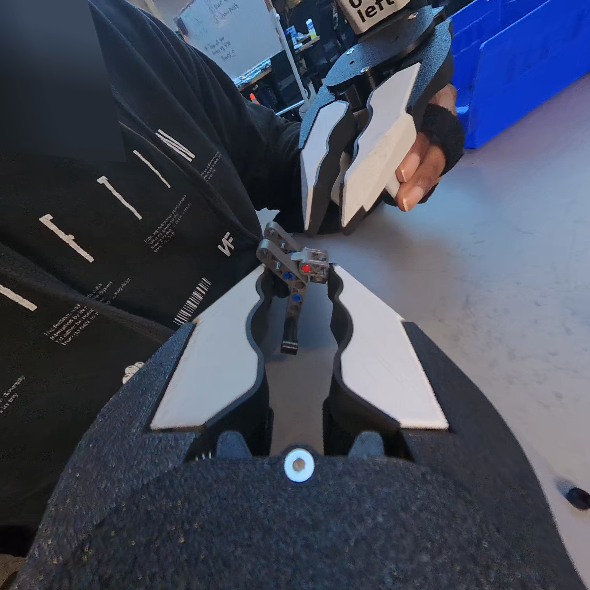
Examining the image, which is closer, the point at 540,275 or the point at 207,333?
the point at 207,333

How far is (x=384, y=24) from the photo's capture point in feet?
0.58

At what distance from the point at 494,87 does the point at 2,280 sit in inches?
17.36

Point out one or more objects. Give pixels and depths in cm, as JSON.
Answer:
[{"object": "small grey beam assembly", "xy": [295, 279], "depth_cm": 13.4}, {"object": "grey table", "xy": [484, 284], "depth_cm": 19.5}]

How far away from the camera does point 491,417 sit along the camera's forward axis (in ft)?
0.21

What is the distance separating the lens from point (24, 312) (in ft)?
0.48

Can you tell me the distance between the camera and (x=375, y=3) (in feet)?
0.55

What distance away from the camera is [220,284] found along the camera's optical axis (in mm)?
247

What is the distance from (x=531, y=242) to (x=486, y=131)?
19.0 centimetres

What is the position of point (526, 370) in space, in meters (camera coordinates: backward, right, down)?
(-0.147, 0.131, 0.042)

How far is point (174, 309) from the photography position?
210mm

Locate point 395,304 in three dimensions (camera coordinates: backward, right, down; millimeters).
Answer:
(-218, 84, 8)

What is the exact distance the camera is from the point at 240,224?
0.27 m

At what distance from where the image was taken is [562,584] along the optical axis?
4.1 cm

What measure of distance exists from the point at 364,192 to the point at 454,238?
15.3 centimetres

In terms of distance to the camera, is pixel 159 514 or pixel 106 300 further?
pixel 106 300

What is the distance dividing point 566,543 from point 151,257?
0.882ft

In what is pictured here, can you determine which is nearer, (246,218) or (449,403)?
(449,403)
